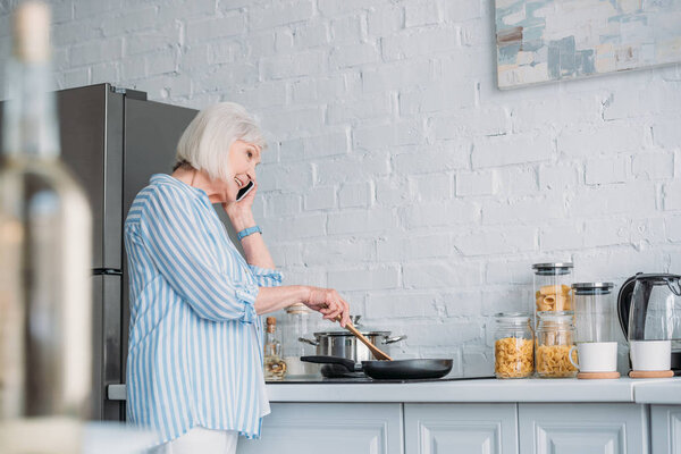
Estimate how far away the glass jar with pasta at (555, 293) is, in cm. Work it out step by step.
Edges: (533, 264), (536, 324)
Real size ≈ 17.3 cm
Size in the image = √((536 − 533)² + (324 − 264)²) = 60 px
Focal length ≈ 850 px
Depth = focal length × real size ÷ size in the image = 850 × 17.3 ÷ 60 = 245.1 cm
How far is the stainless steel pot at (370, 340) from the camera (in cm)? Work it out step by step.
Edges: (298, 338), (404, 338)
Real size ≈ 31.9 cm
Size in the image = 404 − 298 = 106 px
Depth = focal length × real size ÷ size in the image = 850 × 31.9 ÷ 106 = 255.8 cm
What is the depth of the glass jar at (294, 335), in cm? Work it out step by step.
Edges: (298, 304), (300, 378)
Real size ≈ 24.0 cm
Size in the image = √((300 − 298)² + (378 − 304)²) = 74 px
Depth = focal length × real size ÷ size in the image = 850 × 24.0 ÷ 74 = 275.7 cm
